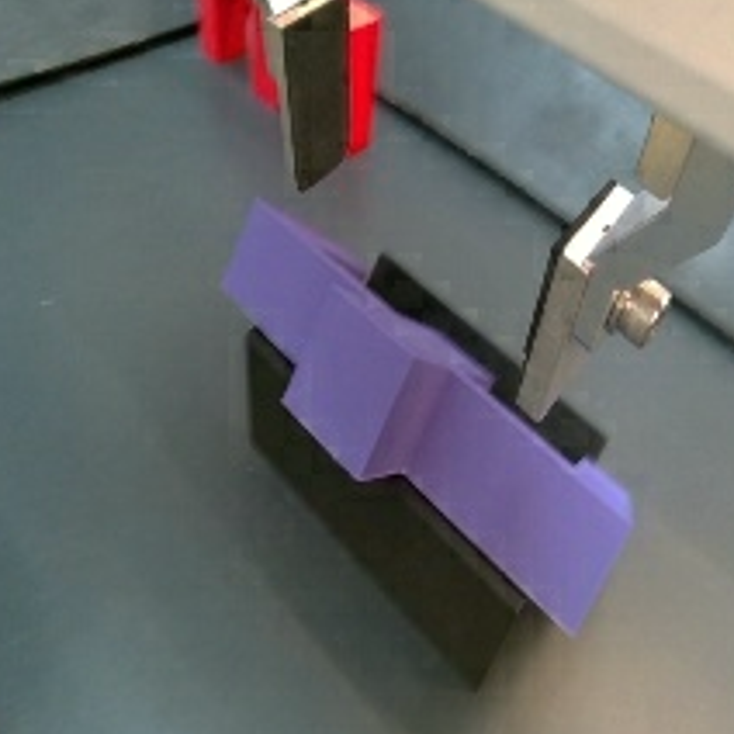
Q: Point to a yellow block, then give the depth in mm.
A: I don't see the yellow block anywhere in the frame.
Q: Where in the image can you see a dark block?
A: (386,514)
